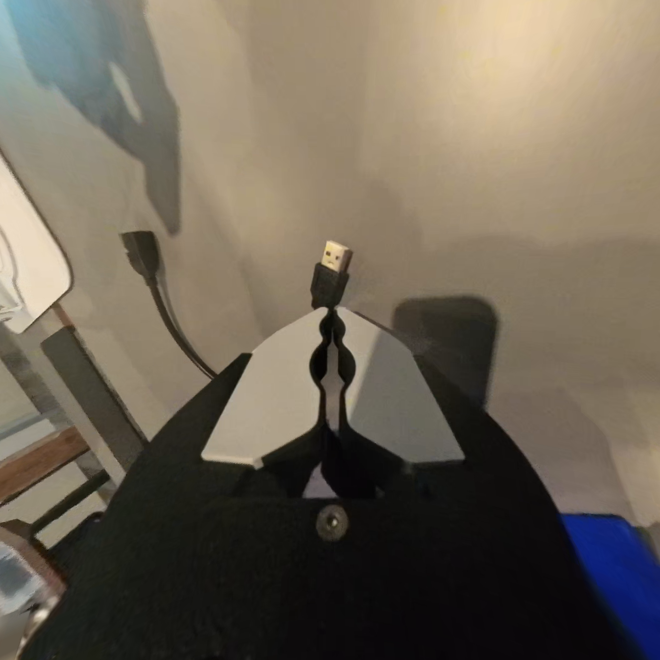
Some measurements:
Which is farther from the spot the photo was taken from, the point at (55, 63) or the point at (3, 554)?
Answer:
point at (3, 554)
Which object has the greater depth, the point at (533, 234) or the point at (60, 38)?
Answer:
point at (60, 38)
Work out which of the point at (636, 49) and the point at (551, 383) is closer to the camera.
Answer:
point at (636, 49)
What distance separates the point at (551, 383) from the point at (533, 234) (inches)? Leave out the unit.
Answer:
2.6
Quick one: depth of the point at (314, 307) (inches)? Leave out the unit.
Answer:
6.2
